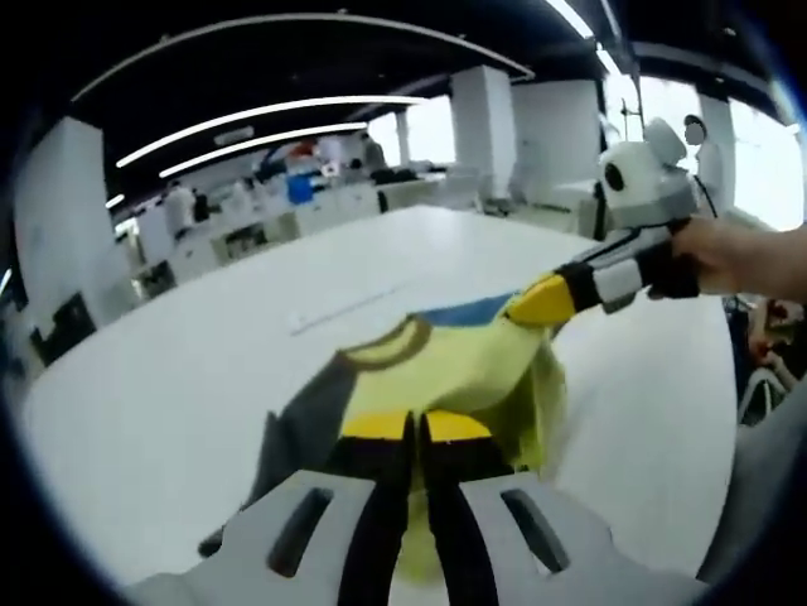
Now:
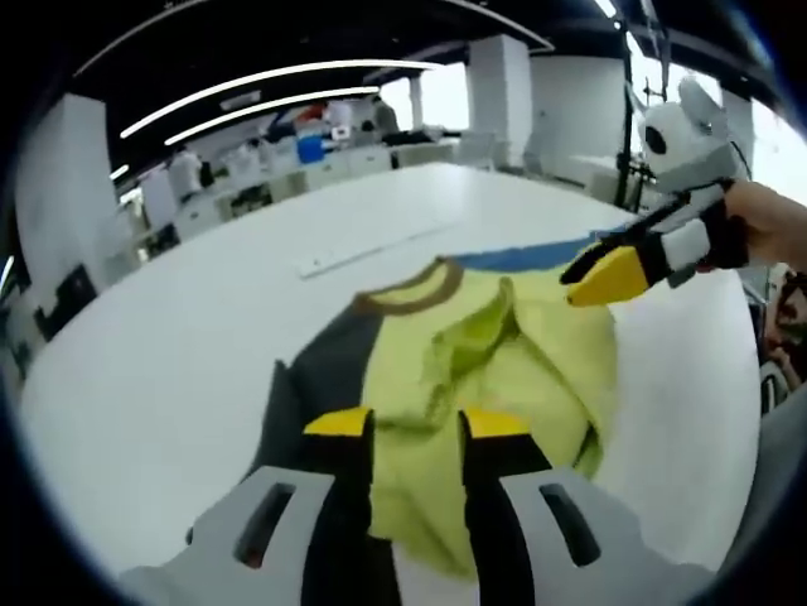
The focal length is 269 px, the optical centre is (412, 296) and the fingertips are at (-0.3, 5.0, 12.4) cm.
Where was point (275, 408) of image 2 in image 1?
[268, 451]
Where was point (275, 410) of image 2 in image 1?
[268, 453]
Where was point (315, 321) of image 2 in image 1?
[300, 375]
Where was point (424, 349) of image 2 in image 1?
[391, 402]
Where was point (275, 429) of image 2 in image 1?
[269, 469]
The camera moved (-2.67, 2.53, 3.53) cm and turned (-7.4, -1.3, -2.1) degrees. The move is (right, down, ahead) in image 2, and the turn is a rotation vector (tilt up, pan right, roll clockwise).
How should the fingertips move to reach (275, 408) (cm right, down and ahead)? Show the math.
In image 1: (268, 451)
Lens distortion: too large to triangulate
Estimated depth ≈ 15.4 cm
Right of the camera ≈ -9.4 cm
Down from the camera ≈ 7.6 cm
From the fingertips = (right, down, depth) - fingertips = (-9.4, 7.6, 15.4) - (-0.3, 5.0, 12.4) = (-9.1, 2.6, 3.0) cm
Would closing now pinch that exact spot? no
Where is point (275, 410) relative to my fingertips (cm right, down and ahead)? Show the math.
In image 1: (268, 453)
Lens distortion: too large to triangulate
Estimated depth ≈ 15.2 cm
Right of the camera ≈ -9.3 cm
Down from the camera ≈ 7.7 cm
From the fingertips = (right, down, depth) - fingertips = (-9.3, 7.7, 15.2) - (-0.3, 5.0, 12.4) = (-9.0, 2.7, 2.8) cm
Would closing now pinch that exact spot? no
